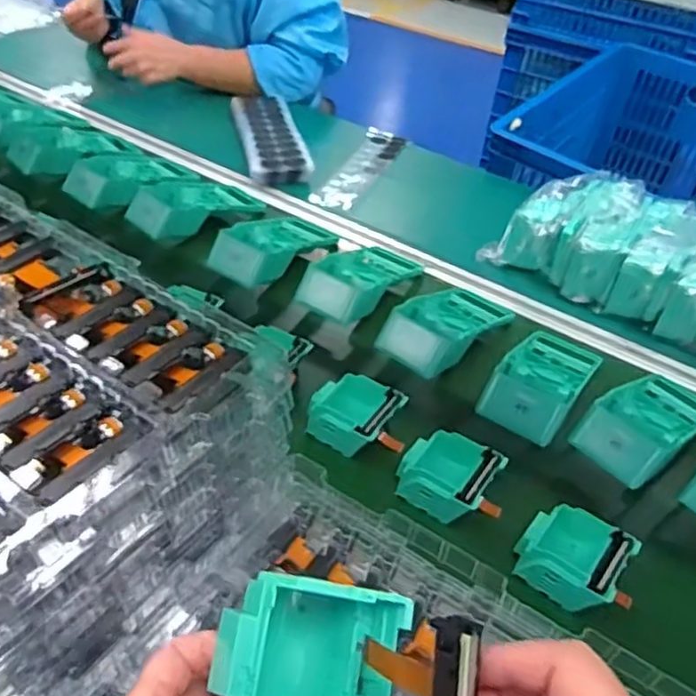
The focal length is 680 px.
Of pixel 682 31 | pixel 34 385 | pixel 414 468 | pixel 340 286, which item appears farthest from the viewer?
pixel 682 31

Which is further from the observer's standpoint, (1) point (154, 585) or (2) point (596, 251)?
(2) point (596, 251)

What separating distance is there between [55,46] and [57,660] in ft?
5.17

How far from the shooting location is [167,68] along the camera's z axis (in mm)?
1228

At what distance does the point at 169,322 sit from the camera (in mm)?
448

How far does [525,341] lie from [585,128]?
1.18 meters

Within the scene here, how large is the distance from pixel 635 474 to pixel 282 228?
559mm

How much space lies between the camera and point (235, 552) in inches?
17.59

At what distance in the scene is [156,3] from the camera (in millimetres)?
1333

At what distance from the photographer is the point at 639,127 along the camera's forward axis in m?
1.76

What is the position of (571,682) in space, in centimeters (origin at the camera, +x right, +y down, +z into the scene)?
(7.3, 11.1, 22.4)

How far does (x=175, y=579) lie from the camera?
0.42 meters

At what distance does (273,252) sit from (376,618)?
0.59 meters

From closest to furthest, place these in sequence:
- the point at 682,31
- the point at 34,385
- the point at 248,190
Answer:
the point at 34,385 → the point at 248,190 → the point at 682,31

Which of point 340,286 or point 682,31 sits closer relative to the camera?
point 340,286

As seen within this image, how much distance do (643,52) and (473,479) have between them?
4.793ft

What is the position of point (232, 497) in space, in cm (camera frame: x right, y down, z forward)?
(-7.7, 9.9, 43.9)

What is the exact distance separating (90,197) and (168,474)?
2.175ft

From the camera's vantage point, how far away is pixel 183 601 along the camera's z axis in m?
0.42

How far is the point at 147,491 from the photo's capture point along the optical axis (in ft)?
1.24

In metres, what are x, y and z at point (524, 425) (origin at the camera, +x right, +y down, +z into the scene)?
(0.171, 0.078, 0.677)

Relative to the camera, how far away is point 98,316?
0.45 meters

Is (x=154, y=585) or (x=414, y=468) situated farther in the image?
(x=414, y=468)
